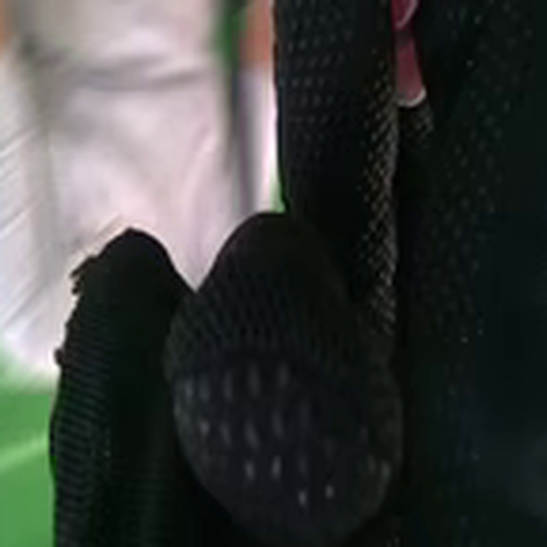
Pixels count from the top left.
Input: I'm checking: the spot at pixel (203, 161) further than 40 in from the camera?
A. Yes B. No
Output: B
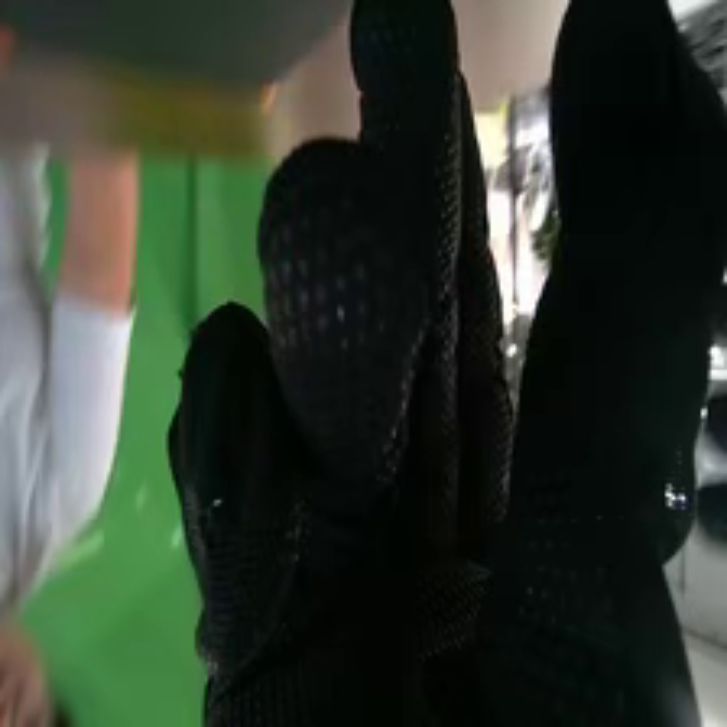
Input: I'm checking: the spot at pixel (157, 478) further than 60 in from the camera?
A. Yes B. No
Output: B
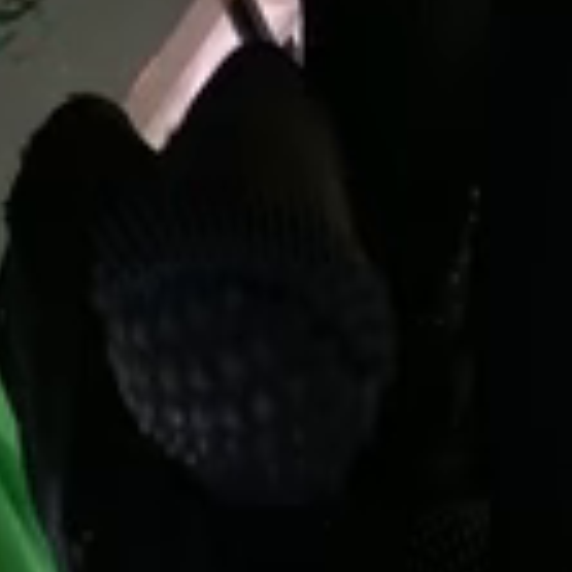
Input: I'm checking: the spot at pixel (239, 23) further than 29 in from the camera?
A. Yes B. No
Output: B
